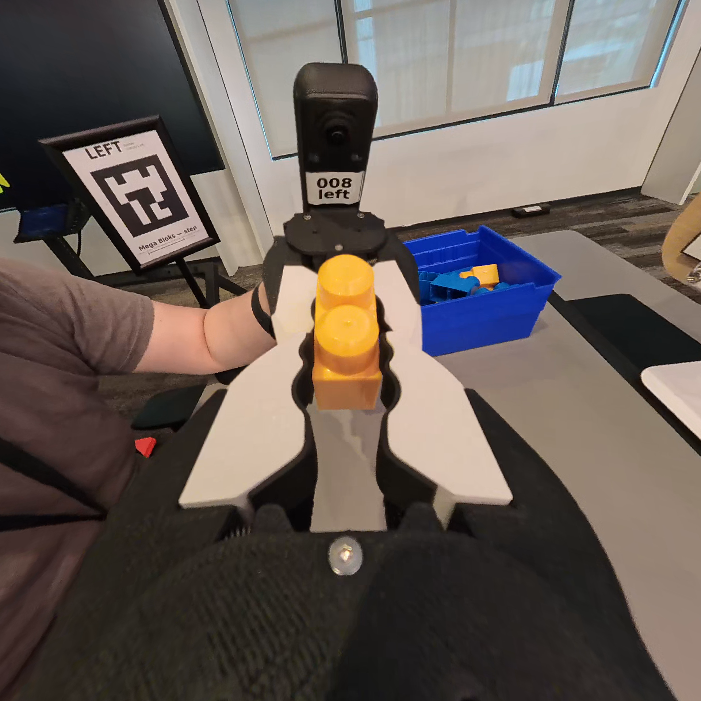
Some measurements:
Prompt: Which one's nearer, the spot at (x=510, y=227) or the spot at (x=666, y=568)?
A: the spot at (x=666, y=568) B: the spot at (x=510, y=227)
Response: A

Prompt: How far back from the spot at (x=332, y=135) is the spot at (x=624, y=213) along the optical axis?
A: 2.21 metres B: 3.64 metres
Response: A

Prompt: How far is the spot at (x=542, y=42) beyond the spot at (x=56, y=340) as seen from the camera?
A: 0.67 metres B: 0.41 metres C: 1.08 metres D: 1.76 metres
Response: D

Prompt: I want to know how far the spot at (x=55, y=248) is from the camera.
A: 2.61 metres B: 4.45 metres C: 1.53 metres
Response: C

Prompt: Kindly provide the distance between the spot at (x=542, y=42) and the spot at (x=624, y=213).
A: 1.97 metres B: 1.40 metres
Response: B

